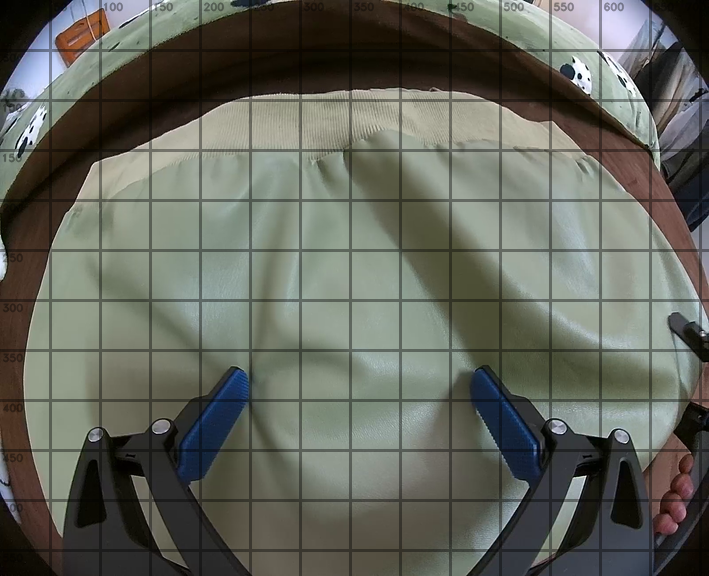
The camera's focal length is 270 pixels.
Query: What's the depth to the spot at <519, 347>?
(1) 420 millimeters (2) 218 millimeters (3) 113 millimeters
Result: 3
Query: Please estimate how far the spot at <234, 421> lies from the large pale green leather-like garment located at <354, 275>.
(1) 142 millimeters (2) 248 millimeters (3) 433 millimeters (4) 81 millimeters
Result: 4
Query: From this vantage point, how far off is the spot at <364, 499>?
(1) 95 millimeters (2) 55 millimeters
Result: 1
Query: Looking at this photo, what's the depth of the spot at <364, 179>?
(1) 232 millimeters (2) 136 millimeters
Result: 2
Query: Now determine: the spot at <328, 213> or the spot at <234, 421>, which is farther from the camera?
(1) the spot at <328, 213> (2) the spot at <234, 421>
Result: 1
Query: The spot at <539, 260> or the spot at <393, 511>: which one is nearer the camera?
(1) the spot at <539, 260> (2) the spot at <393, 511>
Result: 2
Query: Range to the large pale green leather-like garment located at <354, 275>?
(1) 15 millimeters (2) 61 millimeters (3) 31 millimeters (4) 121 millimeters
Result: 4
